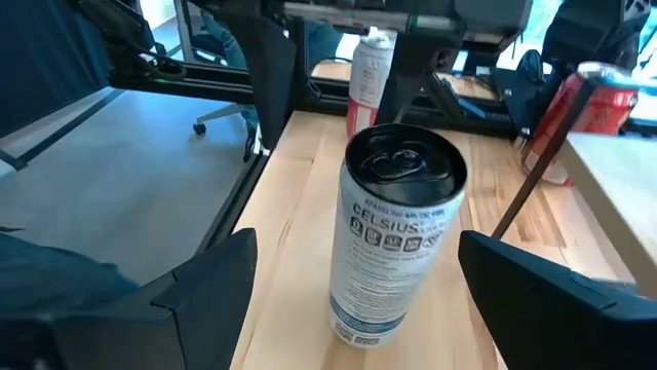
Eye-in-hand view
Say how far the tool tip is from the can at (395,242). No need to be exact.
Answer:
about 4 cm
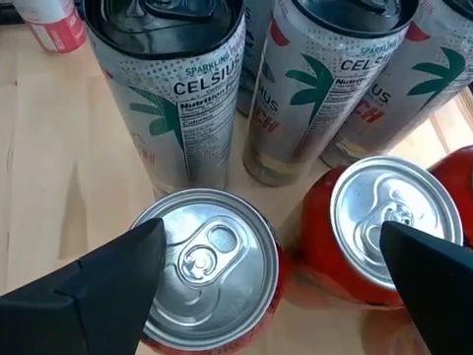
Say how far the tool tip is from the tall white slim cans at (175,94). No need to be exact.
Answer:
about 6 cm
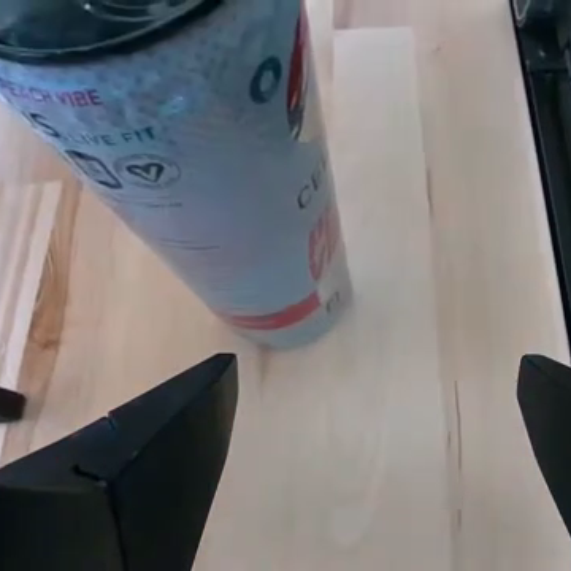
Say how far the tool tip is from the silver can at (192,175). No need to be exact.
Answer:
about 6 cm
